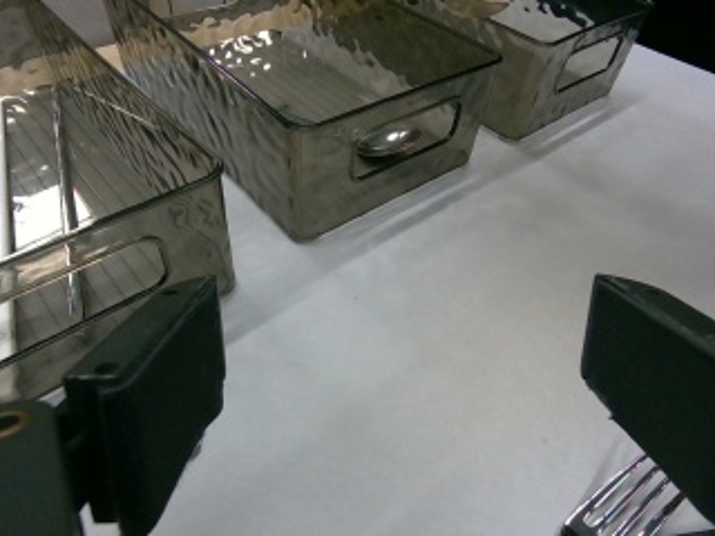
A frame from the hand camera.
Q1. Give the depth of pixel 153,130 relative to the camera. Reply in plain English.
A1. 9.6 inches from the camera.

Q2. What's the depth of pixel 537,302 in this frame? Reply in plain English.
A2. It's about 10.3 inches away.

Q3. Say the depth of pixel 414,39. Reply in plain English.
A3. 13.2 inches or so.

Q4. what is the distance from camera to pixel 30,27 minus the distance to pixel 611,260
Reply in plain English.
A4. I'd say 1.9 inches.

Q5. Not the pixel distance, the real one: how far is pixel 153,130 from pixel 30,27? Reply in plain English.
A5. ~7.2 inches

